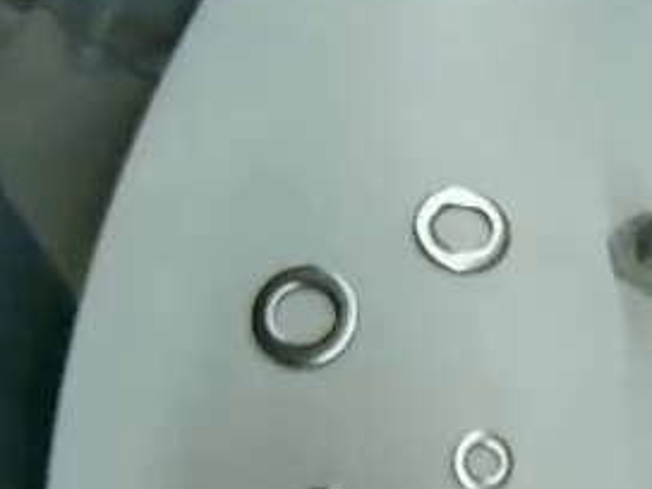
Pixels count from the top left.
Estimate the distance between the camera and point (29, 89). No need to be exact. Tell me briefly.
The distance between the lens and point (29, 89) is 20cm.
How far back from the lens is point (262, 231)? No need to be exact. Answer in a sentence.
The distance between the camera and point (262, 231) comes out to 19cm.
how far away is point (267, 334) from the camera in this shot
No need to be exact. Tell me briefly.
The distance from the camera to point (267, 334) is 17cm.
